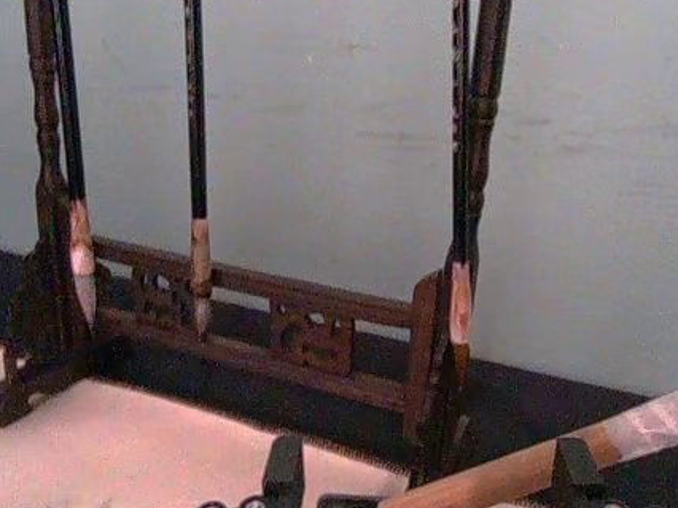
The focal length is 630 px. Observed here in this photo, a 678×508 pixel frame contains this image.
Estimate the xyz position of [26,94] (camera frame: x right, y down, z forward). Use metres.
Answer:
(-0.284, -0.146, 0.602)

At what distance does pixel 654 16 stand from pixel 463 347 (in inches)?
9.39

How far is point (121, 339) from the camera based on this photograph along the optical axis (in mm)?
482

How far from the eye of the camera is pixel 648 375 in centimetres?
42.4

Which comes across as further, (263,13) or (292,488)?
(263,13)

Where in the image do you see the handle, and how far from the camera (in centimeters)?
[484,488], 19.8 centimeters

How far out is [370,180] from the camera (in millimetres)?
474

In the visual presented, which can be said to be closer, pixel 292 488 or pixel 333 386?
pixel 292 488

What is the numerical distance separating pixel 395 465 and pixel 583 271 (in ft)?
0.621

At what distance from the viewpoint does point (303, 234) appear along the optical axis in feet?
1.690

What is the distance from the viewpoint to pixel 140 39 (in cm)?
52.7

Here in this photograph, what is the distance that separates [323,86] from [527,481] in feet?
1.131

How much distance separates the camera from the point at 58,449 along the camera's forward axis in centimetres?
37.2

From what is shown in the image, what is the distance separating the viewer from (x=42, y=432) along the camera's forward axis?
38.6cm

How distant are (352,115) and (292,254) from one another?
0.422 ft

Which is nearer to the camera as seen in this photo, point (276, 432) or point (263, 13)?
point (276, 432)

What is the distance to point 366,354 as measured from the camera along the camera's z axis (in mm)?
485

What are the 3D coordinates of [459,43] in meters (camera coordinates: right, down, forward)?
(0.048, -0.084, 0.246)
